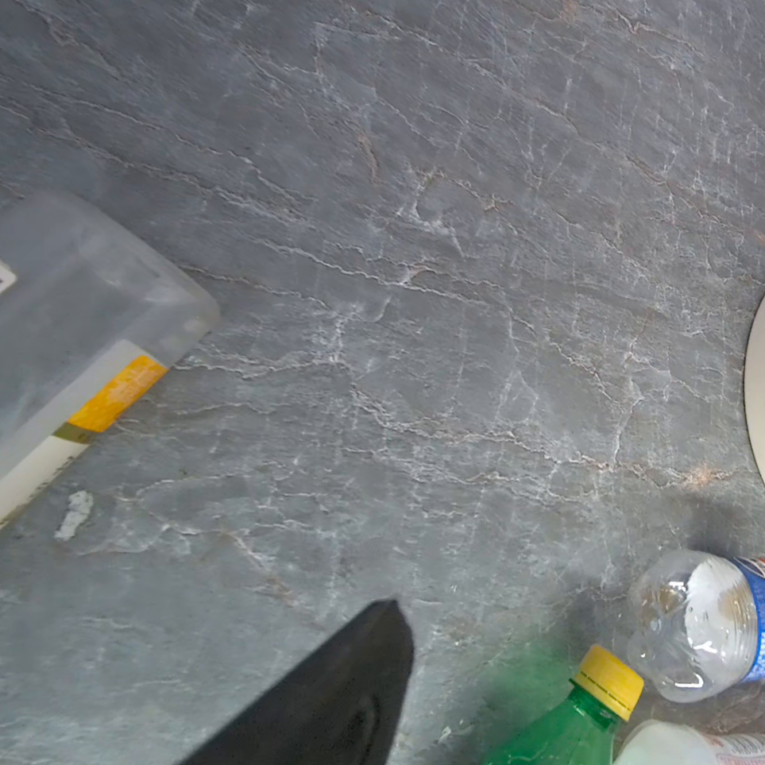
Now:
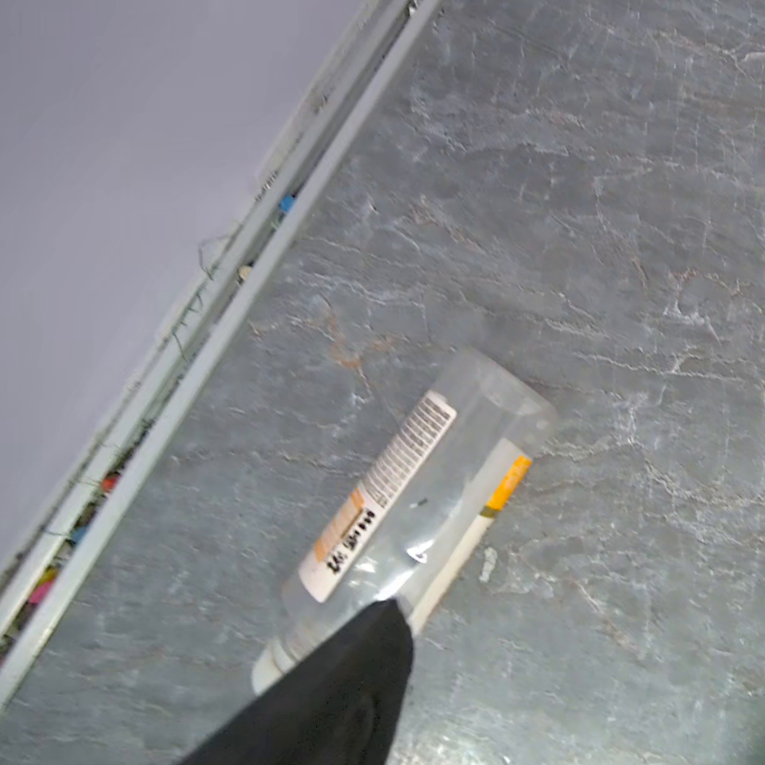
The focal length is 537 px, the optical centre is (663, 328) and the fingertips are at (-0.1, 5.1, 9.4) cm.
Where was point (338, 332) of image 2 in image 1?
out of view
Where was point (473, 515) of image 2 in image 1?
[40, 437]
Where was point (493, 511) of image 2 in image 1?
[84, 433]
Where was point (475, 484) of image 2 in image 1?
[48, 391]
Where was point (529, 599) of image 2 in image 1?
[147, 559]
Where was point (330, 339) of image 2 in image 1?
out of view
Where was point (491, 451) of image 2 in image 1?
[92, 350]
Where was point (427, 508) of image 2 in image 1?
out of view
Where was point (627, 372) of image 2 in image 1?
[338, 276]
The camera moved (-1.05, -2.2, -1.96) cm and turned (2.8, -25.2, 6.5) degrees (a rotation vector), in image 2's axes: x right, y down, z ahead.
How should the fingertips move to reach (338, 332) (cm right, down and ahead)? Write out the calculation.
Match in image 1: out of view, so can't triangulate
Depth ≈ 28.8 cm
Right of the camera = (x - centre x) × depth / focal length = (338 - 663) × 28.8 / 537 = -17.4 cm
Down from the camera = (y - centre y) × depth / focal length = (332 - 328) × 28.8 / 537 = 0.2 cm
From the fingertips = (right, down, depth) - fingertips = (-17.4, 0.2, 28.8) - (-0.1, 5.1, 9.4) = (-17.3, -4.9, 19.4) cm
Between the fingers? no
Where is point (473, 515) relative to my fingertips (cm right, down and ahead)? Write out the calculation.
Match in image 1: (40, 437)
Lens distortion: small, but non-square pixels can throw off triangulation
Depth ≈ 23.6 cm
Right of the camera ≈ -8.3 cm
Down from the camera ≈ 7.7 cm
From the fingertips = (right, down, depth) - fingertips = (-8.3, 7.7, 23.6) - (-0.1, 5.1, 9.4) = (-8.2, 2.6, 14.2) cm
Between the fingers? no
